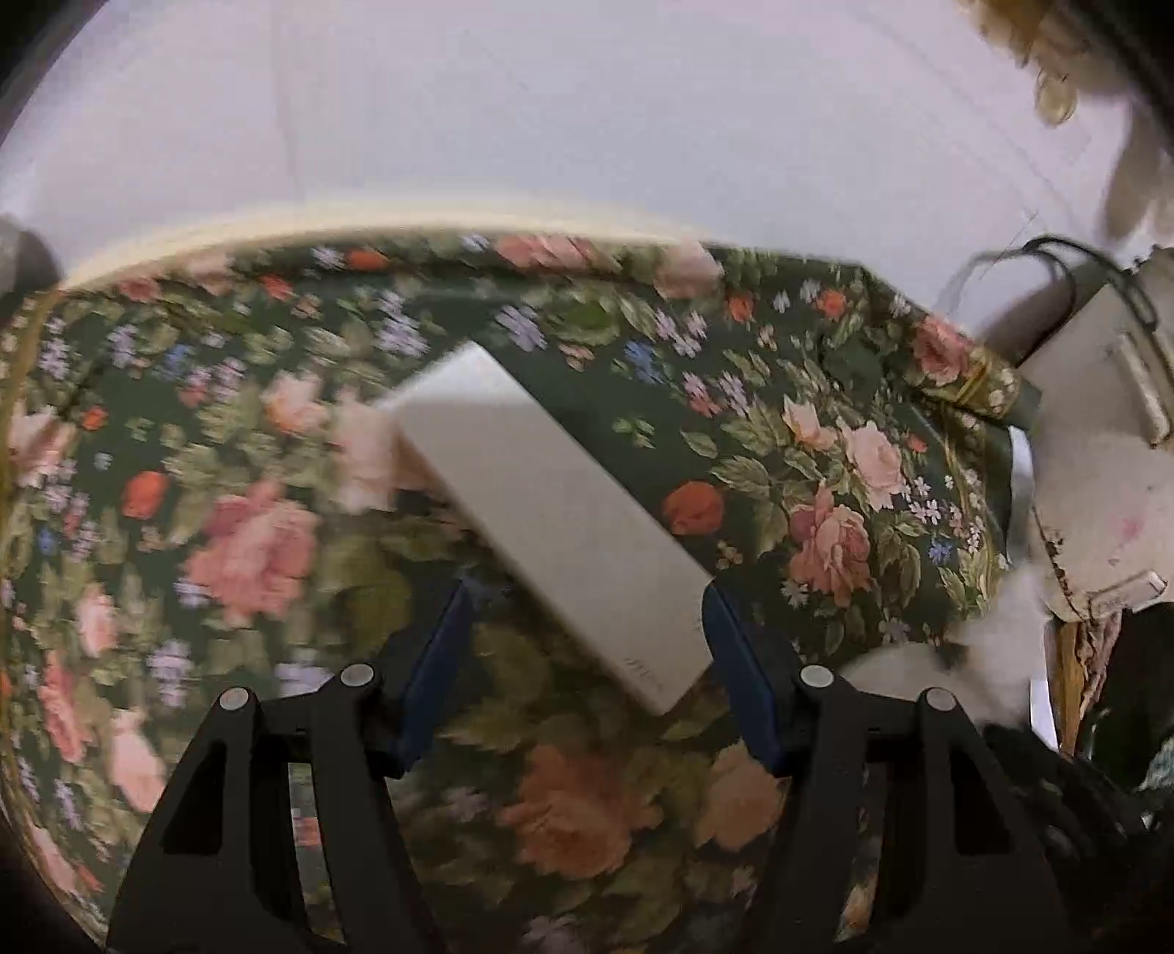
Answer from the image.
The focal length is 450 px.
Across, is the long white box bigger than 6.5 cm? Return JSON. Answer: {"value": false}
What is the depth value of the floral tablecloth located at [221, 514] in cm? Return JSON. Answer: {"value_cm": 14.0}
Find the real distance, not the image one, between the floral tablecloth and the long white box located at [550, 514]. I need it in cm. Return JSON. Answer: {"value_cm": 14.0}
